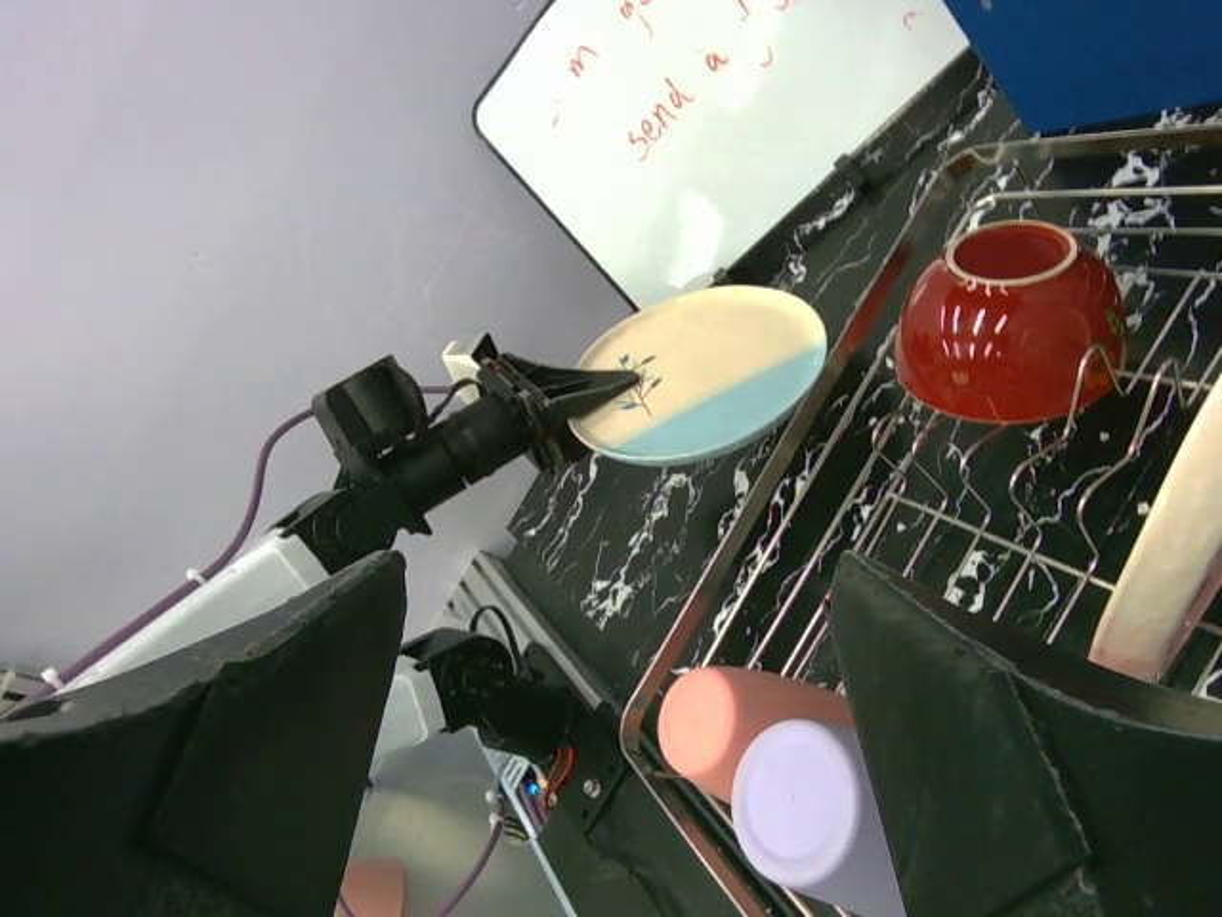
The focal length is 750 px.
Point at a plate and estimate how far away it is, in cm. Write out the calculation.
Location: (728, 358)
Endpoints: (571, 427), (823, 326)
Apparent size = sqrt((823 - 571)**2 + (427 - 326)**2) = 271 px
Actual size ~ 19.9 cm
Distance = focal length * actual size / apparent size = 750 * 19.9 / 271 = 55.1 cm
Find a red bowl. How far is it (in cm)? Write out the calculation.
Location: (1007, 310)
Endpoints: (1011, 222), (1011, 423)
Apparent size = 423 - 222 = 201 px
Actual size ~ 10.4 cm
Distance = focal length * actual size / apparent size = 750 * 10.4 / 201 = 38.8 cm
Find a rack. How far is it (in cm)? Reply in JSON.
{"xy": [1016, 520], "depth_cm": 42.6}
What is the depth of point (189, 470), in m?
0.750
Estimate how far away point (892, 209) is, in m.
0.617
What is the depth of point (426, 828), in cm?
74.1
